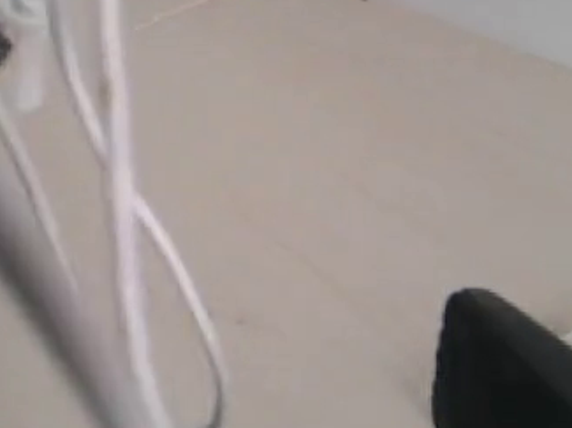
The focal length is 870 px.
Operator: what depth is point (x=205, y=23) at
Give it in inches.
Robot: Around 32.3 in.
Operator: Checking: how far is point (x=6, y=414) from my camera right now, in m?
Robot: Around 0.469 m.
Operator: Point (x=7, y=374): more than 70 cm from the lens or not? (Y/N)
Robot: N.
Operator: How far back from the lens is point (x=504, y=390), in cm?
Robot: Around 10.5 cm.
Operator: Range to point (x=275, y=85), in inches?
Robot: Around 28.2 in.
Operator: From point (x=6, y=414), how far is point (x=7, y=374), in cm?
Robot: Around 2.9 cm.
